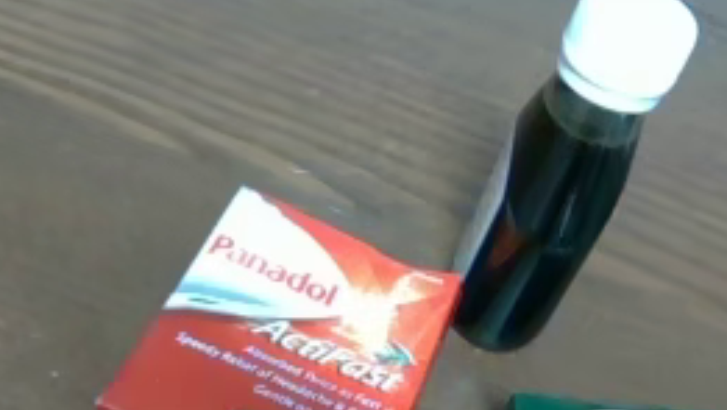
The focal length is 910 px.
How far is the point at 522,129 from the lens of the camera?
25.3cm

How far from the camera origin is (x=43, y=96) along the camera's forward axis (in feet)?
1.063

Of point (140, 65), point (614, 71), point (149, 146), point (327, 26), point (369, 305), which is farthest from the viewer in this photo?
point (327, 26)

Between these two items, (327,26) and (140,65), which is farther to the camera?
(327,26)

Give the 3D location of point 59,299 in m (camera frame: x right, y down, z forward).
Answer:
(-0.089, 0.028, 0.263)

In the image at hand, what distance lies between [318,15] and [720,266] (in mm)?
194

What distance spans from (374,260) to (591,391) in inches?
3.33

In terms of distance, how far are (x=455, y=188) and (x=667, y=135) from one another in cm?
11.4

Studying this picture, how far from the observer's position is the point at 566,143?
0.784ft

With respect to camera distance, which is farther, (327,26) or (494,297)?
(327,26)

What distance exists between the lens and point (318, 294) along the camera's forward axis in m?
0.248

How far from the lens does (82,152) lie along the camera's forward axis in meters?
0.309

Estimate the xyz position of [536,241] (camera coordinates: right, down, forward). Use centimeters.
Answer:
(4.8, 1.1, 25.4)

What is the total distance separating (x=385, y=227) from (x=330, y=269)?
0.211ft

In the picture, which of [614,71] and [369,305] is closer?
[614,71]

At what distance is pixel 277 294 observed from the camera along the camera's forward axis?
0.244 meters

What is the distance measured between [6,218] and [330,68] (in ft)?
0.483

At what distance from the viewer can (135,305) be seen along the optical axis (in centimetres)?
26.8

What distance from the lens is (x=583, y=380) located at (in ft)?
0.941

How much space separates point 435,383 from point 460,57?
0.176 m

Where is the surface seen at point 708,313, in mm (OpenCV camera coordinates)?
(123, 39, 323)

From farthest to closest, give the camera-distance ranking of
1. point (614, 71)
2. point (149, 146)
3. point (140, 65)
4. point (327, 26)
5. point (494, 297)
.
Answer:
1. point (327, 26)
2. point (140, 65)
3. point (149, 146)
4. point (494, 297)
5. point (614, 71)

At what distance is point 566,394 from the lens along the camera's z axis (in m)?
0.281
